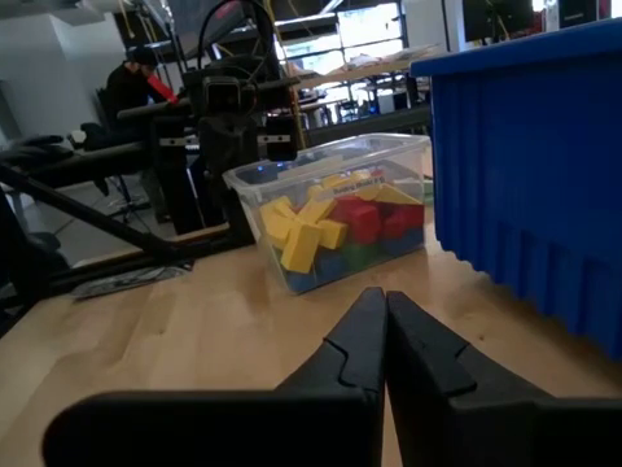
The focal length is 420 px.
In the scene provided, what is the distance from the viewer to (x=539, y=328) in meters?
0.367

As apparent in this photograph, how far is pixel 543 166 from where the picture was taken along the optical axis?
281 mm

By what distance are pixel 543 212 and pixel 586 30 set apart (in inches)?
4.80

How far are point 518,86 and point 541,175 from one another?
0.066 meters

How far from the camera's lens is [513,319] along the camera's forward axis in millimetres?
391

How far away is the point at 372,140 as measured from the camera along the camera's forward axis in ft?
2.178

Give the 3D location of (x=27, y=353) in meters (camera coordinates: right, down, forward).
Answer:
(-0.366, 0.156, 0.567)

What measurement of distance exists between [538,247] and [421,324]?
0.278 meters

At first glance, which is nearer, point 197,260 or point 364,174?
point 364,174

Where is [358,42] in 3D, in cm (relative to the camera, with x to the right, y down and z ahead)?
(56.7, -227.2, 494.4)

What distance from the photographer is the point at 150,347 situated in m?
0.507

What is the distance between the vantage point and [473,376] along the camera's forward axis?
6.1cm

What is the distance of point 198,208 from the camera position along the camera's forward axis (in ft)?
3.601

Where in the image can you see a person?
(138,79)

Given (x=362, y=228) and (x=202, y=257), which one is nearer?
(x=362, y=228)

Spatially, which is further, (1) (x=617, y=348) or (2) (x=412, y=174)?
(2) (x=412, y=174)

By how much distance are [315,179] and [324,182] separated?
1.4 centimetres

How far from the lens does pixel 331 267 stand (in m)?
0.556
